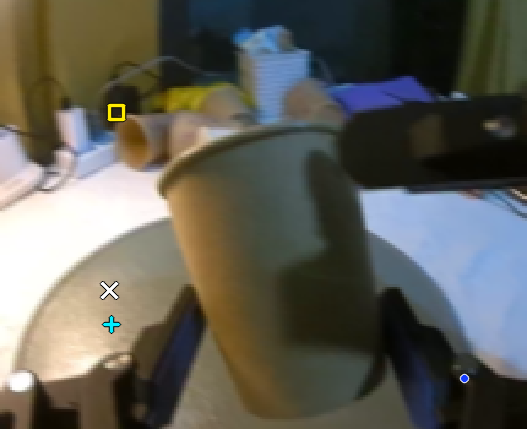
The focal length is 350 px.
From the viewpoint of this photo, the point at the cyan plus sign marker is 9 inches away.
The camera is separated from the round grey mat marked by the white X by 10 inches.
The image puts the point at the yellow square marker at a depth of 18 inches.
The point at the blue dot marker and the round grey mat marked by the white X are 10 inches apart.
